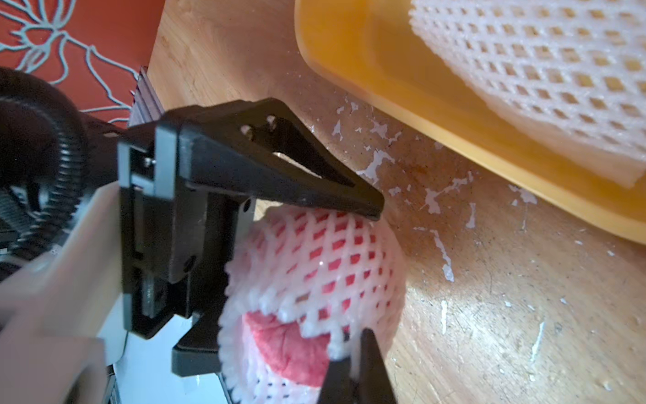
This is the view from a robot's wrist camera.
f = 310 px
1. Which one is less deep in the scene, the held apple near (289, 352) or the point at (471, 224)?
The held apple near (289, 352)
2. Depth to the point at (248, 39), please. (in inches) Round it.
14 inches
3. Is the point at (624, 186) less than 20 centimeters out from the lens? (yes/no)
Yes
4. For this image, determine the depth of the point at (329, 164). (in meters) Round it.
0.14 meters
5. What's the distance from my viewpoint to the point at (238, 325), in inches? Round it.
5 inches
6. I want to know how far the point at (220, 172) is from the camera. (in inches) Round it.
5 inches
